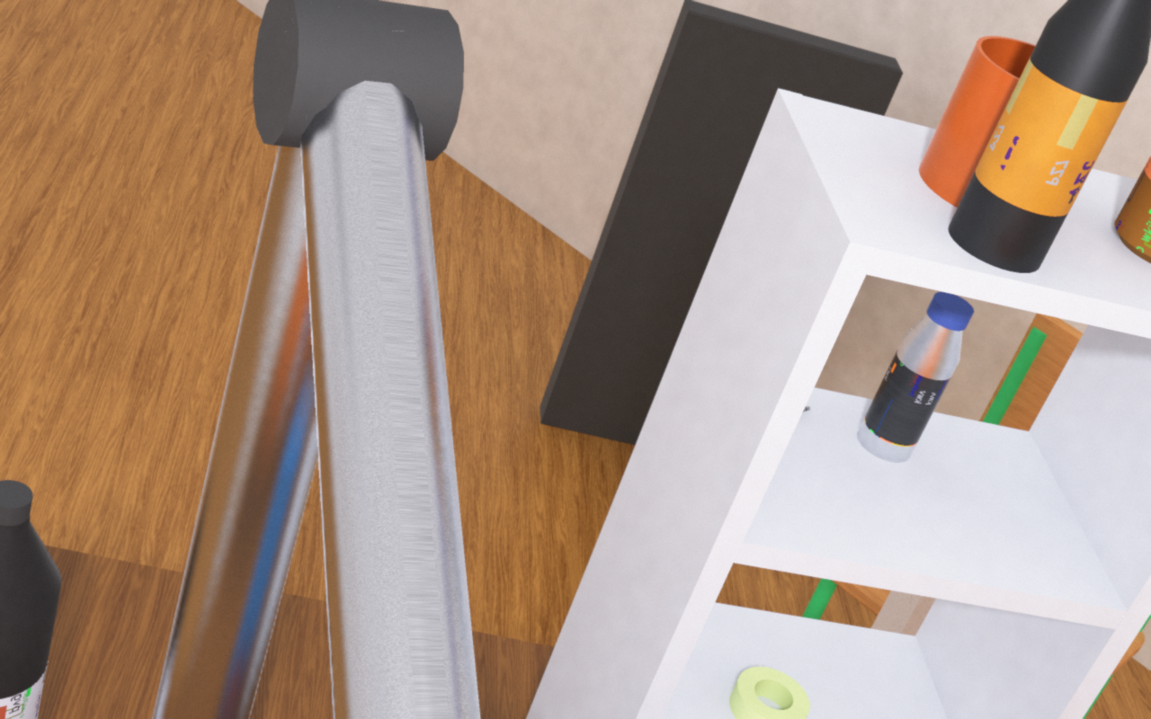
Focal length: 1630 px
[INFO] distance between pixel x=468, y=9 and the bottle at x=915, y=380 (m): 3.35
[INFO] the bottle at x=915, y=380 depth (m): 1.16
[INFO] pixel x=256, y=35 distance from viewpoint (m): 4.78
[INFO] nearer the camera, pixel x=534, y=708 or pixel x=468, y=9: pixel x=534, y=708
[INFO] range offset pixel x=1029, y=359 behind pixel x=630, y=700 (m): 1.60
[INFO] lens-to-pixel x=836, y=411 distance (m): 1.23
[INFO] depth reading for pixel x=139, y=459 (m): 3.06
